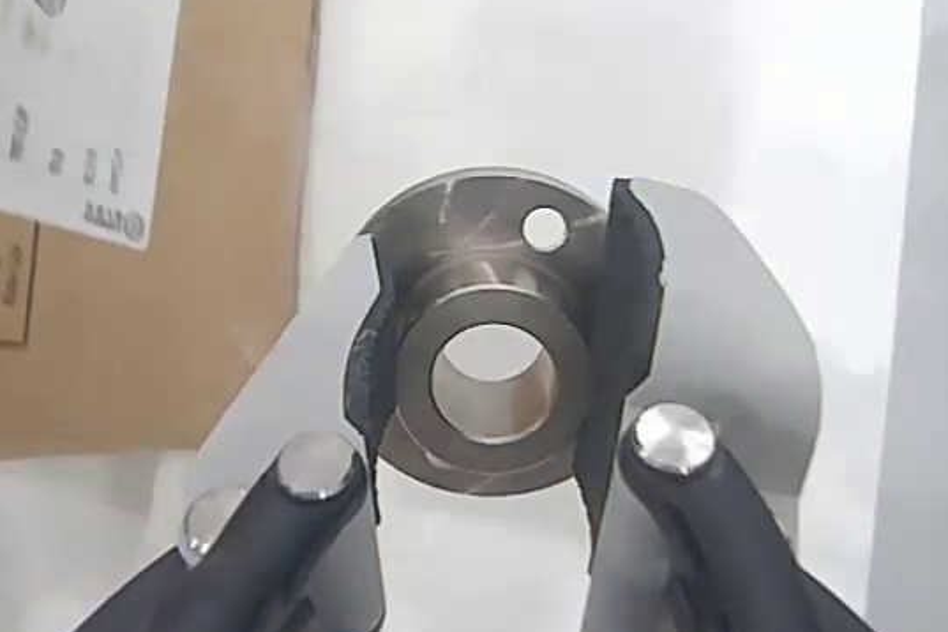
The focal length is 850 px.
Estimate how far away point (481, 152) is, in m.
0.28
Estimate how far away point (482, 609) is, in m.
0.25
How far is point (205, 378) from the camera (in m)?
0.25
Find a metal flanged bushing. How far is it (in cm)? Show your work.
Pixel: (491, 253)
Edge pixels: (484, 170), (484, 493)
Span in the image = 493 - 170 = 323 px
Real span ≈ 4.8 cm
Distance = focal length · real span / span in the image = 850 · 4.8 / 323 = 12.6 cm
